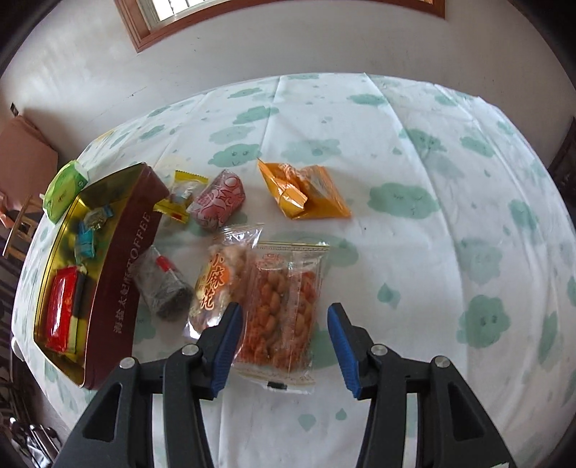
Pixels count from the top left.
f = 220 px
Question: From end to end, how long is the red snack packet at (x=223, y=197)? [mm]
Answer: About 52 mm, I think.

Question: Check which of the red snack packet at (x=223, y=197) and the small yellow packet at (x=189, y=185) is farther from the camera.
Answer: It's the small yellow packet.

Question: Tell me the distance between the camera and the creased orange pouch. [mm]
Answer: I'd say 169 mm.

Question: need distance the red snack packet at (x=223, y=197) to the creased orange pouch at (x=305, y=194)
[mm]
Answer: About 68 mm apart.

